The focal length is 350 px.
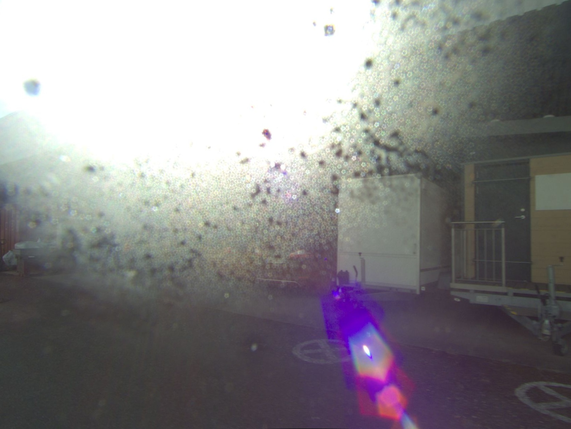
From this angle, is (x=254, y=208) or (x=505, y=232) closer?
(x=505, y=232)

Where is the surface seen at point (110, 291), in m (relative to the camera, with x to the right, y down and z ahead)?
(-4.19, 1.80, 8.68)

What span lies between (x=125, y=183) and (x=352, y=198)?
22.7 metres

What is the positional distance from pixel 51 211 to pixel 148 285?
362 inches

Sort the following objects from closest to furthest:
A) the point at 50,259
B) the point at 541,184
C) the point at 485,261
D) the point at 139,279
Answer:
the point at 541,184 → the point at 485,261 → the point at 139,279 → the point at 50,259

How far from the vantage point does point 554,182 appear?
529 centimetres

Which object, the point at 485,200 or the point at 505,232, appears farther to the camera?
the point at 485,200

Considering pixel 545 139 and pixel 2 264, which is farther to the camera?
pixel 2 264

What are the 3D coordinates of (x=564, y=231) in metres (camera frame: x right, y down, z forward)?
(4.36, 0.26, 5.22)

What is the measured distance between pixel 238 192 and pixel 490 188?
67.8 ft

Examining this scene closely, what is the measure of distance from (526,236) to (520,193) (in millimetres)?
693

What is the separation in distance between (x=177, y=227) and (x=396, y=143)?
8.56m

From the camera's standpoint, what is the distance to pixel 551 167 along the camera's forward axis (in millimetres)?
5338

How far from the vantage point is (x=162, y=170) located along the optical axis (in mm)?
20855

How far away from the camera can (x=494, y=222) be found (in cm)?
584

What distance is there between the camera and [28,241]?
14.4 meters

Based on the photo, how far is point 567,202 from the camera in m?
5.17

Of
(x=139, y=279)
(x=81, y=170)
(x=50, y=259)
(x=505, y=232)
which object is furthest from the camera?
(x=81, y=170)

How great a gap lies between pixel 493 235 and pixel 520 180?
3.14ft

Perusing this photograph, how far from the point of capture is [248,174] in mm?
18833

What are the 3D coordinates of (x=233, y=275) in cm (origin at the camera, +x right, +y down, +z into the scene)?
(-175, 198, 1199)

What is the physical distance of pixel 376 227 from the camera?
241 inches

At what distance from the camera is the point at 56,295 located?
326 inches
